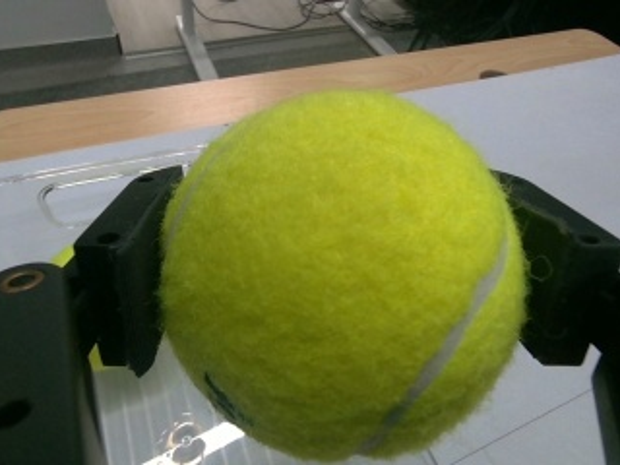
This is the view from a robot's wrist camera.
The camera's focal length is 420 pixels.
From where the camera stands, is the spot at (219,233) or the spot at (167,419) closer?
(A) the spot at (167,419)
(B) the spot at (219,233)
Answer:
(B)
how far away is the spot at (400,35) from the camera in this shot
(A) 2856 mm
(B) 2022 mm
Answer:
(B)
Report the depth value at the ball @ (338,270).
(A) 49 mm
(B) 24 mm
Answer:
(A)
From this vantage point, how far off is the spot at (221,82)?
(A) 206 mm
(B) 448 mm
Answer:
(B)
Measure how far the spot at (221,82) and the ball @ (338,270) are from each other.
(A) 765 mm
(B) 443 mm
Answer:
(B)
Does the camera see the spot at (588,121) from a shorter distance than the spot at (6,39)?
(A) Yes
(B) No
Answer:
(A)
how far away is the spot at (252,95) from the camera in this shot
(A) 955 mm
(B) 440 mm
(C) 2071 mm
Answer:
(B)
